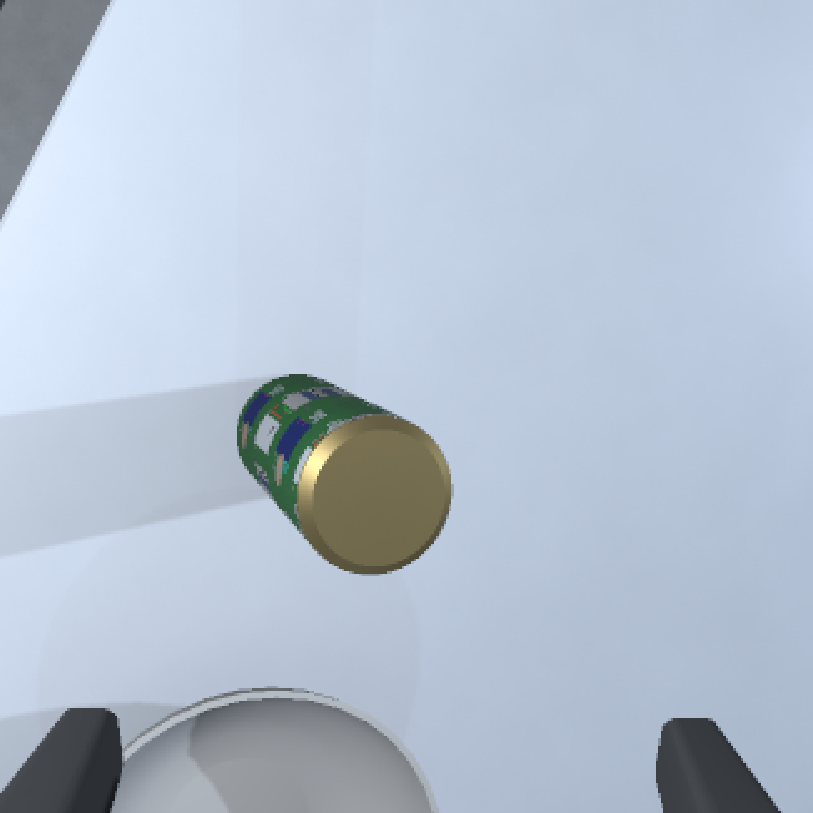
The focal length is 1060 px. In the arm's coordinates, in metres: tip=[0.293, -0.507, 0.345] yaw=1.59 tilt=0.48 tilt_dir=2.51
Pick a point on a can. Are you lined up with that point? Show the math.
Can: pixel (345, 472)
Spot straight below the gripper: (162, 401)
Error right in the image ~ 0.046 m
Error up in the image ~ -0.006 m
Image right, in the arm's axes = (cos(yaw), sin(yaw)) = (cos(1.59), sin(1.59)) = (-0.019, 1.000)
Image up, in the arm's axes = (-sin(yaw), cos(yaw)) = (-1.000, -0.019)
Move = error right * image right + error up * image up = 0.046 * (-0.019, 1.000) + (-0.006) * (-1.000, -0.019) = (0.005, 0.046) m
Goal = tip + move = (0.293, -0.507) + (0.005, 0.046) = (0.298, -0.461) m
Length of the move = sqrt(0.005**2 + 0.046**2) = 0.046 m
Lined up (within 0.02 m)? 0.046 >= 0.02, so no
